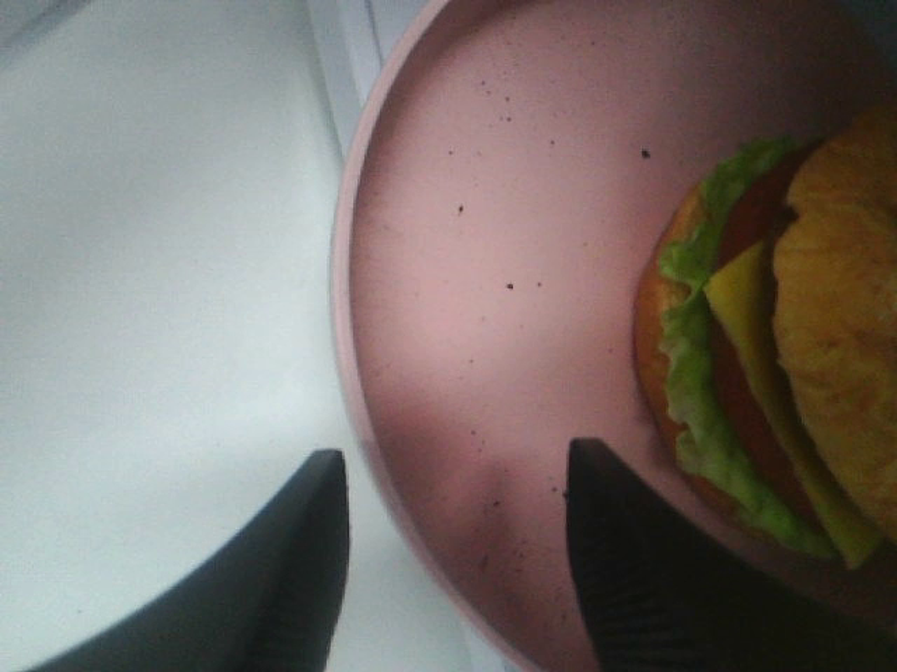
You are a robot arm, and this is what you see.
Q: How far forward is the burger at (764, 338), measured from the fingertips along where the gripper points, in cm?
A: 5
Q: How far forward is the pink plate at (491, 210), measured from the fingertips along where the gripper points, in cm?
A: 8
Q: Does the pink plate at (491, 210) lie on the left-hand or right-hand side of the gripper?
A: right
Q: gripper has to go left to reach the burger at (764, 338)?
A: No
